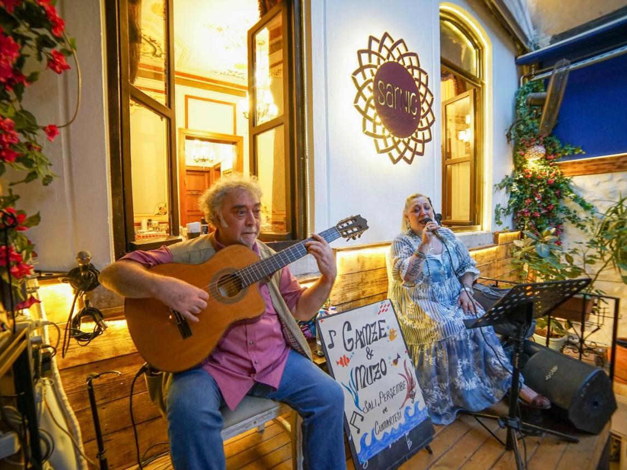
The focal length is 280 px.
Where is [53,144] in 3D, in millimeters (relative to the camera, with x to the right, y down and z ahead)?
(-1226, -426, 1342)

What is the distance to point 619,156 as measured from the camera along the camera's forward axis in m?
3.89

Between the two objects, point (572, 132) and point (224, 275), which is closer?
point (224, 275)

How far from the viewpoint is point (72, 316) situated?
1396 mm

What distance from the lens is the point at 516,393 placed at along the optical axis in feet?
5.32

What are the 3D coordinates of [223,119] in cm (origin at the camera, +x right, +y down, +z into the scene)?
(-161, -208, 506)

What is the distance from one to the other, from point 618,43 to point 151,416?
6.86 metres

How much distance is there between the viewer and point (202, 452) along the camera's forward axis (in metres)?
1.02

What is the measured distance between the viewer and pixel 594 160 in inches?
162

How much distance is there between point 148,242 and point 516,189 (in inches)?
199

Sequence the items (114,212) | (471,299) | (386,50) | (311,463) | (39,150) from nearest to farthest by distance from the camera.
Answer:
1. (39,150)
2. (311,463)
3. (114,212)
4. (471,299)
5. (386,50)

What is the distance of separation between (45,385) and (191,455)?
2.05 feet

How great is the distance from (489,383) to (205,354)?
1936 millimetres

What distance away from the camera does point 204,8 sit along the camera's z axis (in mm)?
3213

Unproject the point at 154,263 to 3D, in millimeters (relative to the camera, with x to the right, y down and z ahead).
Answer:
(-723, 127, 1288)

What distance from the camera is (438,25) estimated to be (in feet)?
10.8

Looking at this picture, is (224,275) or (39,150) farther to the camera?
(224,275)

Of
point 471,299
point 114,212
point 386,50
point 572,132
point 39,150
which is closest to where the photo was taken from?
point 39,150

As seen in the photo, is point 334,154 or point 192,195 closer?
point 334,154

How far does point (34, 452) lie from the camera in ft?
2.75

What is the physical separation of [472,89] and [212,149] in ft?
14.4

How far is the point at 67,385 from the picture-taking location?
142 cm

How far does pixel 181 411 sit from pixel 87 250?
93cm
